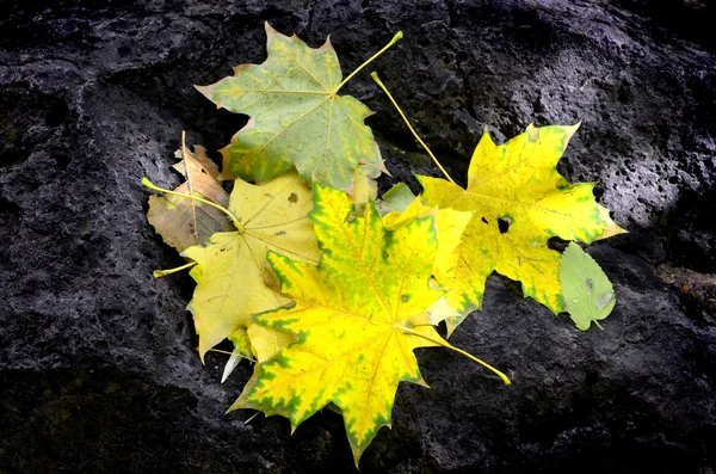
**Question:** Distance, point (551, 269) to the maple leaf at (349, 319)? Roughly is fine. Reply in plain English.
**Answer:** My estimate is 16cm.

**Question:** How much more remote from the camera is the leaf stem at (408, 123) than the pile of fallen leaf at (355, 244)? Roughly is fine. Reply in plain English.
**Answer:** 12cm, approximately.

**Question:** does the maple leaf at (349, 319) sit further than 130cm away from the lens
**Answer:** nope

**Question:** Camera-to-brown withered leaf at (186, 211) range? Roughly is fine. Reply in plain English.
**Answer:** 66cm or so.

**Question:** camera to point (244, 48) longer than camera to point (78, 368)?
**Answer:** yep

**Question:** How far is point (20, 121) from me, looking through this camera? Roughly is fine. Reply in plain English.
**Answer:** It's roughly 67cm from the lens.

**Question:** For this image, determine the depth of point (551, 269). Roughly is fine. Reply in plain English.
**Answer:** Depth: 67cm.

